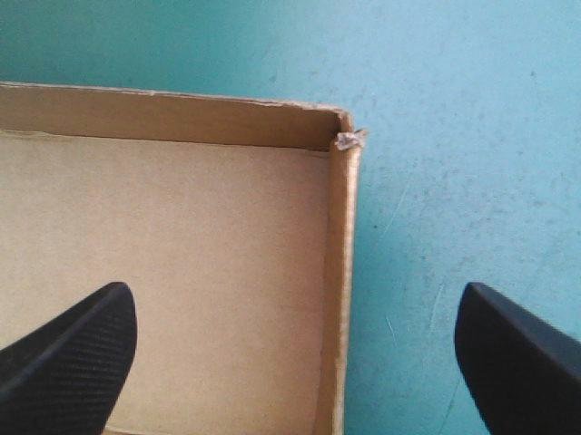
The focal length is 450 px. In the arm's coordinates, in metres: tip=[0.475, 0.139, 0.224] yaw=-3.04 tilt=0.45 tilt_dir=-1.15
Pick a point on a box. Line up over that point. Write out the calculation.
Box: pixel (212, 203)
Spot straight below the gripper: (324, 268)
Error right in the picture ~ -0.068 m
Error up in the picture ~ 0.036 m
Picture right, in the arm's axes = (cos(yaw), sin(yaw)) = (cos(-3.04), sin(-3.04)) = (-0.995, -0.101)
Picture up, in the arm's axes = (-sin(yaw), cos(yaw)) = (0.101, -0.995)
Move = error right * picture right + error up * picture up = -0.068 * (-0.995, -0.101) + 0.036 * (0.101, -0.995) = (0.071, -0.029) m
New position = tip + move = (0.475, 0.139) + (0.071, -0.029) = (0.546, 0.110) m
Length of the move = sqrt(0.071**2 + (-0.029)**2) = 0.077 m
Lined up to begin with (within 0.02 m)? 0.077 >= 0.02, so no
